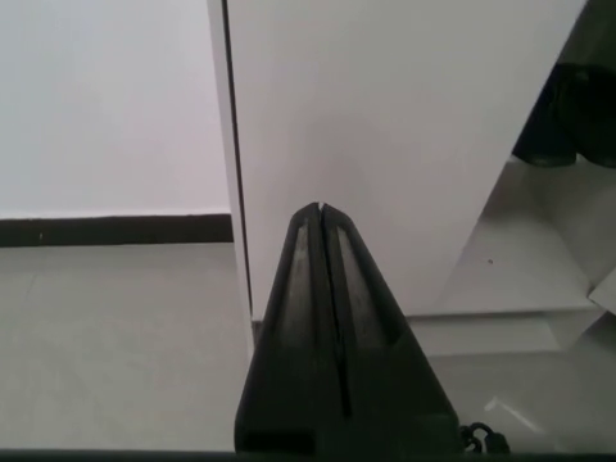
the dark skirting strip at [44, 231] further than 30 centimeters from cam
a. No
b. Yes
b. Yes
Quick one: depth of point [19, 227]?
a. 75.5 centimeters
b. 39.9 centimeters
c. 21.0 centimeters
a. 75.5 centimeters
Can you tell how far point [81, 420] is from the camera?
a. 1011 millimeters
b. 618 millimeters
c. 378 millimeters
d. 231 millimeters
b. 618 millimeters
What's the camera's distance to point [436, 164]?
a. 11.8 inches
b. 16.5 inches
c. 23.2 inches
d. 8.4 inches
b. 16.5 inches
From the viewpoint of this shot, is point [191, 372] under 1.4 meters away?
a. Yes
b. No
a. Yes
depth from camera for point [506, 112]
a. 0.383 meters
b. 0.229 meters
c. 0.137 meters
a. 0.383 meters
